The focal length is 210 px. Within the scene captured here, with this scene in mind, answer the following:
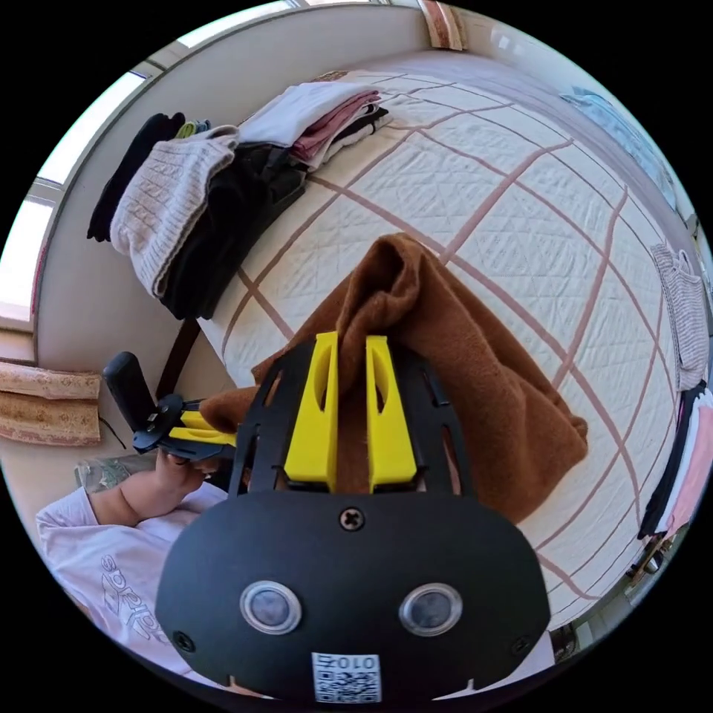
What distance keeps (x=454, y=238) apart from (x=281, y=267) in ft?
0.712

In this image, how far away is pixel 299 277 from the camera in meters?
0.239

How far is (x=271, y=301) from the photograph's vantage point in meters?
0.248

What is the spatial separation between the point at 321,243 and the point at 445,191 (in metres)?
0.176

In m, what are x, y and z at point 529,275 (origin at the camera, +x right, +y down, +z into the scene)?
(0.191, -0.096, 0.170)

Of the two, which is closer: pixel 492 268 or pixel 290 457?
pixel 290 457

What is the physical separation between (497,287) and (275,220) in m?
0.314

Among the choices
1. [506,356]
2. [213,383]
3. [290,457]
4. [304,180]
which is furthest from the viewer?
[213,383]

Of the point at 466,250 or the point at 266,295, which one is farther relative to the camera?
the point at 266,295

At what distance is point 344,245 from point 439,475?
0.248m

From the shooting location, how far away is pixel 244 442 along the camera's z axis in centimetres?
6.7

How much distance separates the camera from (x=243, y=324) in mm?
265

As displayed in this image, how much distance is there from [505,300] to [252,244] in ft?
1.123

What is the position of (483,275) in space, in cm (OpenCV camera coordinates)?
(13.4, -9.1, 18.5)

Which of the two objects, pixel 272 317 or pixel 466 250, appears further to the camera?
pixel 272 317

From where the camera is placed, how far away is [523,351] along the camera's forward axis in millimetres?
162

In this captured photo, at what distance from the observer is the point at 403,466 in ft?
0.204

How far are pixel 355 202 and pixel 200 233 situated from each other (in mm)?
205

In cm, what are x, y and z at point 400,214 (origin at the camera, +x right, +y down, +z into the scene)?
(5.3, -18.0, 21.2)

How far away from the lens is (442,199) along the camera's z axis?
200 millimetres

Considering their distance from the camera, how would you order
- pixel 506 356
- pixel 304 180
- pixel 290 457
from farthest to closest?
pixel 304 180 → pixel 506 356 → pixel 290 457

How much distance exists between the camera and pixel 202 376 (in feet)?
3.671

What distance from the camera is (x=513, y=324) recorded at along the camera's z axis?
17.4cm
